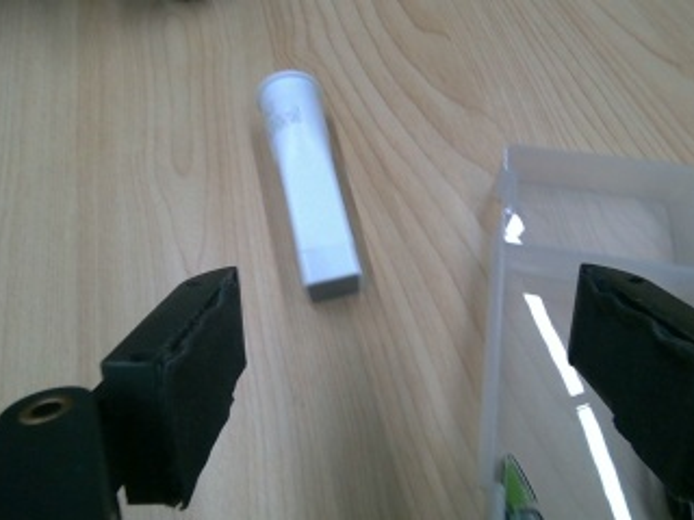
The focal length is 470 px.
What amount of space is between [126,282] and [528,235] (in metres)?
0.150

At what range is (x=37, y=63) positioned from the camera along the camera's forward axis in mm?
228

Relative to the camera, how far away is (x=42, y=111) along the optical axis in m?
0.214

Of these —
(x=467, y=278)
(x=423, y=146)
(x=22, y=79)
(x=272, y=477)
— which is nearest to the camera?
(x=272, y=477)

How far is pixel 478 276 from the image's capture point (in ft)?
0.559

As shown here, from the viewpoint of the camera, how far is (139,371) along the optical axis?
0.064 metres

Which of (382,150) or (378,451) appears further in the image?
(382,150)

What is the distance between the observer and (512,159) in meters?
0.191

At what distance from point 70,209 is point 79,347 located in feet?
0.194

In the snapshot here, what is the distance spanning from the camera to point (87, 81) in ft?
0.728

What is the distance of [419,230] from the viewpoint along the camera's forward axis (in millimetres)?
180

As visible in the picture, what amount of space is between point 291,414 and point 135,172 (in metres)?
0.119

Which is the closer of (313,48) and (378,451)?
(378,451)

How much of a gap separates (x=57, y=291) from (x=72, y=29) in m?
0.145

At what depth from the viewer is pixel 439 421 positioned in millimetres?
149

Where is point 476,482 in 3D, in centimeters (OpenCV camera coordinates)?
(3.9, 6.8, 14.1)

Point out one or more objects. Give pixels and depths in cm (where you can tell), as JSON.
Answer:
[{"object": "clear plastic box", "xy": [599, 215]}, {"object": "small white tube", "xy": [309, 185], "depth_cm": 16.5}]

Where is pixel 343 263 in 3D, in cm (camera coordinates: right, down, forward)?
(-0.1, 0.1, 15.3)
